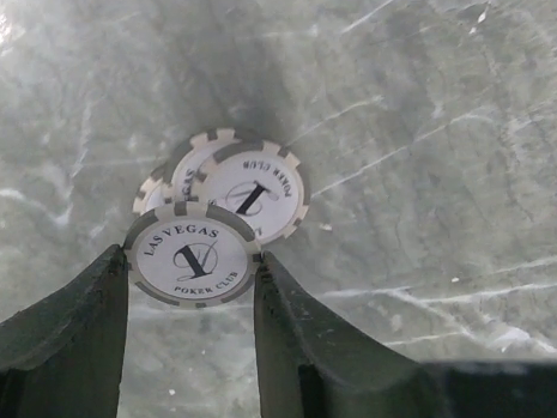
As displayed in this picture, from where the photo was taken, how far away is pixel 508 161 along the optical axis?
0.19m

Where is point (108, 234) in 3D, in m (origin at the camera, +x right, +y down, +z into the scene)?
(-0.060, 0.009, 0.176)

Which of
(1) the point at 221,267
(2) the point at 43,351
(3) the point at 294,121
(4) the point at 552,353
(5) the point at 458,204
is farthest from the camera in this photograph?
(4) the point at 552,353

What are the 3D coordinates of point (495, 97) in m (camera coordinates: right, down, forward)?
(0.071, -0.037, 0.179)

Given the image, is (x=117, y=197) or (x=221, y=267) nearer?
(x=221, y=267)

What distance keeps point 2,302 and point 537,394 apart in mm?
189

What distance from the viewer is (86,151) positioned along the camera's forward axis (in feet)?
0.52

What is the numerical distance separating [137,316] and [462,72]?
0.14 meters

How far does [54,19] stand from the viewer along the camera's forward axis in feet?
0.45

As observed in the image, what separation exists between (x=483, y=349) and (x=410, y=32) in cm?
14.8

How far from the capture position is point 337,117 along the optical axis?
0.562 ft

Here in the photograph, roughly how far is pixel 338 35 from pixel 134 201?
84 mm

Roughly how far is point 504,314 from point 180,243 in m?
0.16

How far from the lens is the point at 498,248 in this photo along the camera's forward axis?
21.3cm

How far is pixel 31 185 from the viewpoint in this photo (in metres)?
0.16

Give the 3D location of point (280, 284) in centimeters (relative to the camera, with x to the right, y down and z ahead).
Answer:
(0.0, 1.7, 11.6)

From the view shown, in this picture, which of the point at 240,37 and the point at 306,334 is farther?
the point at 240,37

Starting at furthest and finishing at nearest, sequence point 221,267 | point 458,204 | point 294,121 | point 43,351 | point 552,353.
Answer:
point 552,353, point 458,204, point 294,121, point 221,267, point 43,351

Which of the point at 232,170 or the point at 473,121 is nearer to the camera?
the point at 232,170

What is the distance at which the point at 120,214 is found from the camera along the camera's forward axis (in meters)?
0.17

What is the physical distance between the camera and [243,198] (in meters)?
0.17

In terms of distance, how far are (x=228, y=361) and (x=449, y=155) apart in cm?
11.8

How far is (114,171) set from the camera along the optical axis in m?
0.17
